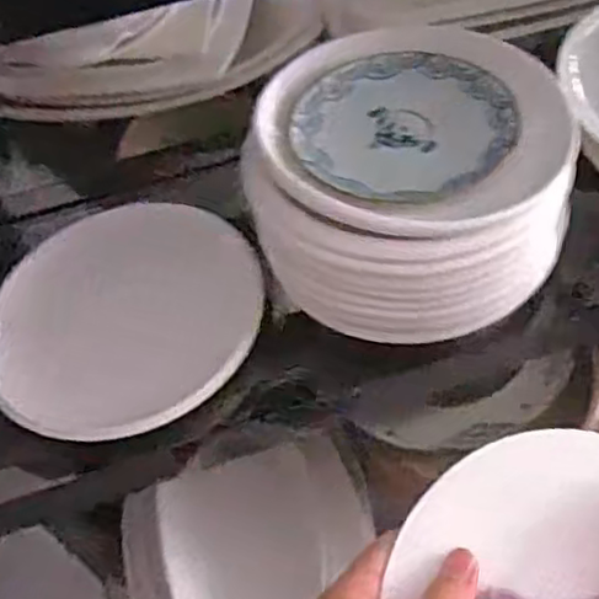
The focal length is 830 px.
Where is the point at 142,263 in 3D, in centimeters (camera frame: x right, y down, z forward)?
(-12.3, -2.9, 68.7)

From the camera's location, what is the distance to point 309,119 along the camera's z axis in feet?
2.114

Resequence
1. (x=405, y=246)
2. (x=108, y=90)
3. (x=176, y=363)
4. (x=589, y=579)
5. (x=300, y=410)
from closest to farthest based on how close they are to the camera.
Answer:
(x=589, y=579) → (x=405, y=246) → (x=176, y=363) → (x=300, y=410) → (x=108, y=90)

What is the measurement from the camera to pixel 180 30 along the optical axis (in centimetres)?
84.1

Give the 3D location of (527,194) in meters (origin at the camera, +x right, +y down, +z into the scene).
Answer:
(0.162, -0.074, 0.574)

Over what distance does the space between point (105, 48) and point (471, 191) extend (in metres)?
0.414

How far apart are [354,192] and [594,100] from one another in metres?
0.256

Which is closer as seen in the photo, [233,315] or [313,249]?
[313,249]

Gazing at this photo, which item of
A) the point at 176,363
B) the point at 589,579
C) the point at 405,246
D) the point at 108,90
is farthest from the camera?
the point at 108,90

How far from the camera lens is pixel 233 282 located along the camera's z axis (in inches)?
26.73

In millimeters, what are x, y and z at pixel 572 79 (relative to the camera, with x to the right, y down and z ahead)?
(230, -186, 674)

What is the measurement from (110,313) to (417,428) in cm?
31.4

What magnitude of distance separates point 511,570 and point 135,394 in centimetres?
34.5

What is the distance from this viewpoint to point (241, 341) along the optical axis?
669mm

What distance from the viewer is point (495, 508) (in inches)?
16.90

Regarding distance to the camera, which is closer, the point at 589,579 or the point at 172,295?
the point at 589,579

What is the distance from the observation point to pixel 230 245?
2.234 feet

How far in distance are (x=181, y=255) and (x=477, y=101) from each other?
0.871 feet

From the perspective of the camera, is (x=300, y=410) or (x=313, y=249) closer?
(x=313, y=249)

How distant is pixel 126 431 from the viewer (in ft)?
2.175

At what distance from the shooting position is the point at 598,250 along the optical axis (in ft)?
2.477

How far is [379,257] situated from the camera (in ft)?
1.935

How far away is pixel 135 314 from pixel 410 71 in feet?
0.967
